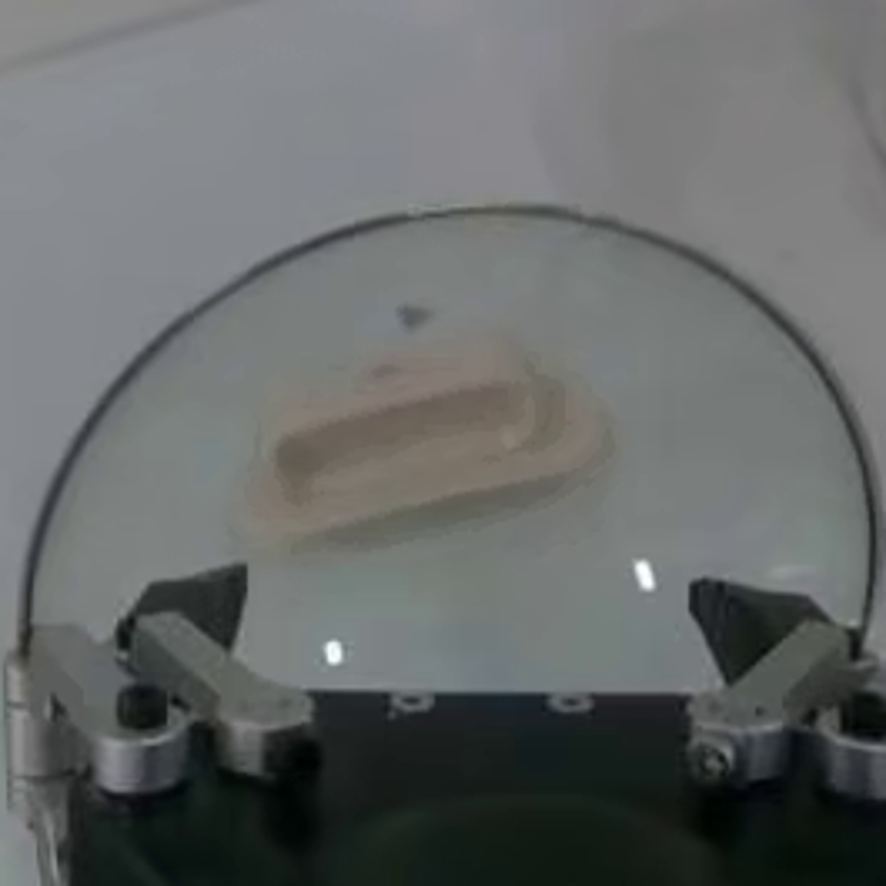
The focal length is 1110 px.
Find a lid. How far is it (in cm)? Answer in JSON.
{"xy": [486, 419], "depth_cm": 33.8}
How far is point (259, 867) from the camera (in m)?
0.131
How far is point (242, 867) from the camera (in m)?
0.131
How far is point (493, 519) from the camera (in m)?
0.347
